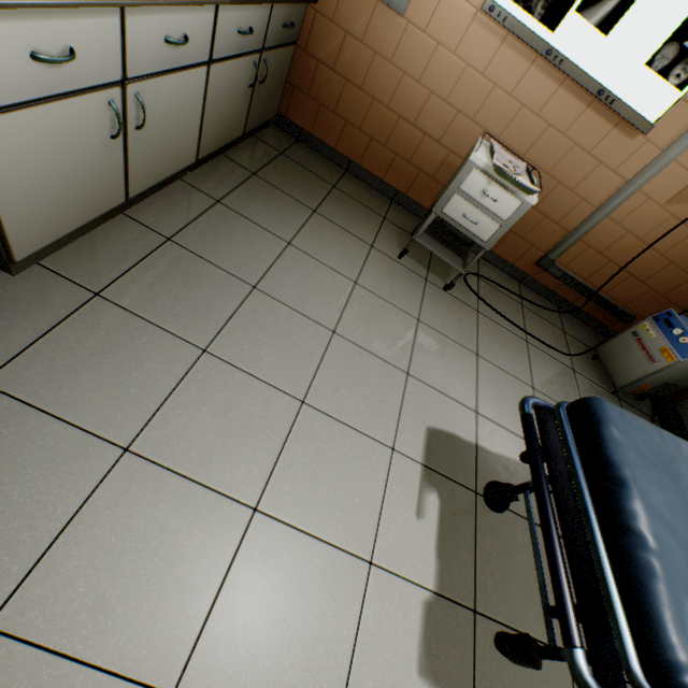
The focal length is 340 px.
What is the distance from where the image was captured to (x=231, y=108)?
217cm

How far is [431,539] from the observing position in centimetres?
151

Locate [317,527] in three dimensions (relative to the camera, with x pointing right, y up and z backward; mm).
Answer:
(-102, -710, -1332)

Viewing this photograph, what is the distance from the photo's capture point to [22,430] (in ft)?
3.64

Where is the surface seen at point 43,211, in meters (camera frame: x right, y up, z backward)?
(-1.12, 0.49, -1.28)

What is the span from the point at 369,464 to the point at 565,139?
2799 millimetres

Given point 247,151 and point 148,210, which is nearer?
point 148,210

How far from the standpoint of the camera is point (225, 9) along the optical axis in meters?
1.63

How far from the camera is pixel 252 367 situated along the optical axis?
1602 millimetres

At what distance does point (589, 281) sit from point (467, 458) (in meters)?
2.50

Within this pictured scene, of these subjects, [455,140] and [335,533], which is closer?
[335,533]

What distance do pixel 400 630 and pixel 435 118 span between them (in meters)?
3.23

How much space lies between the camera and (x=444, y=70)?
251 centimetres

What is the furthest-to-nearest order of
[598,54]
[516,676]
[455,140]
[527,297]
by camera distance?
[527,297] → [455,140] → [598,54] → [516,676]

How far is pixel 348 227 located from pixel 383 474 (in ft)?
6.05

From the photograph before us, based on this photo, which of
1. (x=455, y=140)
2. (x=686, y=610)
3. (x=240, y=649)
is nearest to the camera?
(x=686, y=610)

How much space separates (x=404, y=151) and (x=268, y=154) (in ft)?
3.77

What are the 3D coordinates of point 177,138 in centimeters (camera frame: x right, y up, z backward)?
(-88, 108, -181)

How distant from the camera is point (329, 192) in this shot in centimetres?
281

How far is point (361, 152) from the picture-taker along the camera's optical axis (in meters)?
3.04

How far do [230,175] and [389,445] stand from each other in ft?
6.72

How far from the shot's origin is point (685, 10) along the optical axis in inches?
77.5

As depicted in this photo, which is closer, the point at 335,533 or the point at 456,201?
the point at 335,533
